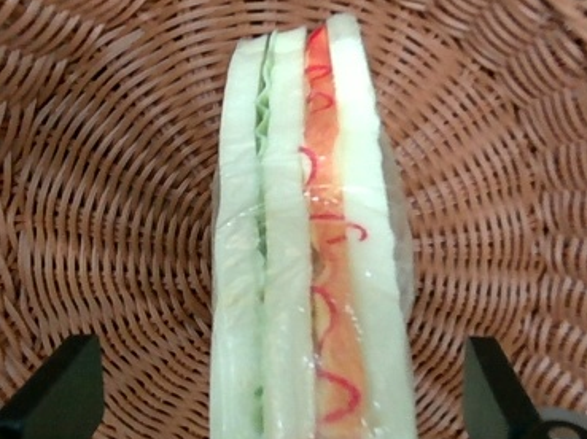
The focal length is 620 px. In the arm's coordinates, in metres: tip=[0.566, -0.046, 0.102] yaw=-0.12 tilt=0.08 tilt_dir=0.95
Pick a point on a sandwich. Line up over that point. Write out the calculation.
Sandwich: at (306, 268)
Spot straight below the gripper: (287, 345)
Offset right in the image: about 0.005 m
Offset up in the image: about 0.023 m
Image right, in the arm's axes = (cos(yaw), sin(yaw)) = (cos(-0.12), sin(-0.12)) = (0.993, -0.120)
Image up, in the arm's axes = (-sin(yaw), cos(yaw)) = (0.120, 0.993)
Move = offset right * image right + offset up * image up = 0.005 * (0.993, -0.120) + 0.023 * (0.120, 0.993) = (0.008, 0.022) m
New position = tip + move = (0.566, -0.046) + (0.008, 0.022) = (0.574, -0.024) m
Length of the move = sqrt(0.008^2 + 0.022^2) = 0.023 m
Lined up already (within 0.02 m)? 0.023 >= 0.02, so no
